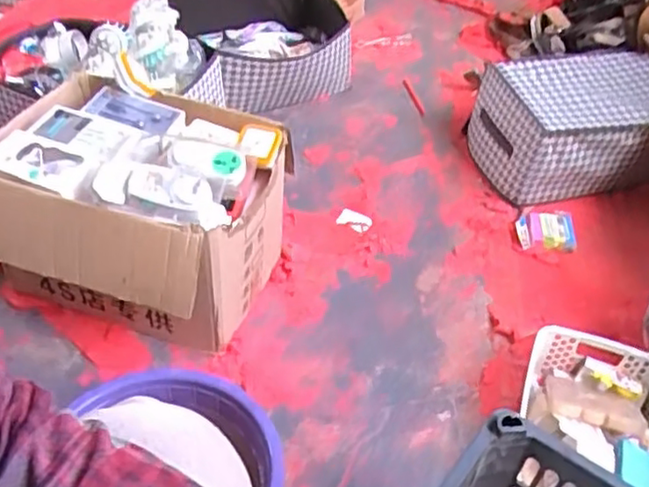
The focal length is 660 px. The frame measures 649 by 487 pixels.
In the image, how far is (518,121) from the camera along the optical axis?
1.309 m

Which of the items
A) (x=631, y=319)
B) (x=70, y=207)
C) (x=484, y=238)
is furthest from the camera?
(x=484, y=238)

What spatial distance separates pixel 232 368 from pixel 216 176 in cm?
30.9

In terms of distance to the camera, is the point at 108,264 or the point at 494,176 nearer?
the point at 108,264

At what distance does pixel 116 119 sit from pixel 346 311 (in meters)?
0.489

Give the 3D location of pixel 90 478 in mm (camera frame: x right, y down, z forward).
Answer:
(-103, 104, 291)

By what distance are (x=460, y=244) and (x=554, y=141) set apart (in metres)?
0.260

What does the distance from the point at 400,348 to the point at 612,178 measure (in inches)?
25.78

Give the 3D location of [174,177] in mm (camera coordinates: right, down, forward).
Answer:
(-201, -89, 884)

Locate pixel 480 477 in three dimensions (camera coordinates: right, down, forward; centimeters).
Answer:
(15.7, 23.5, 66.4)

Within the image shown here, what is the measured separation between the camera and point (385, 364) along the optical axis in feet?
3.419

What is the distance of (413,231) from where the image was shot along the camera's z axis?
4.260ft

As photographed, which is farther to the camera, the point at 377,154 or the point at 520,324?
the point at 377,154

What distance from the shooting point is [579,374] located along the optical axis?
99.9cm

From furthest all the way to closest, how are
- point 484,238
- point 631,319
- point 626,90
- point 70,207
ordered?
point 626,90 > point 484,238 > point 631,319 > point 70,207

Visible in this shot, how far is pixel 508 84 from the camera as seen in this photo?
53.69 inches

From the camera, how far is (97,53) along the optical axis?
1.344 meters

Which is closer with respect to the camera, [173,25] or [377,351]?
[377,351]

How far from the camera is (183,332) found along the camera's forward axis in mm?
1019

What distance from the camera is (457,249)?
125.6 cm

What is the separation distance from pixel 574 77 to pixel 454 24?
2.136ft

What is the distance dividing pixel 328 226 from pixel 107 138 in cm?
47.6

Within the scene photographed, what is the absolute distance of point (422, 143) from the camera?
1.508m
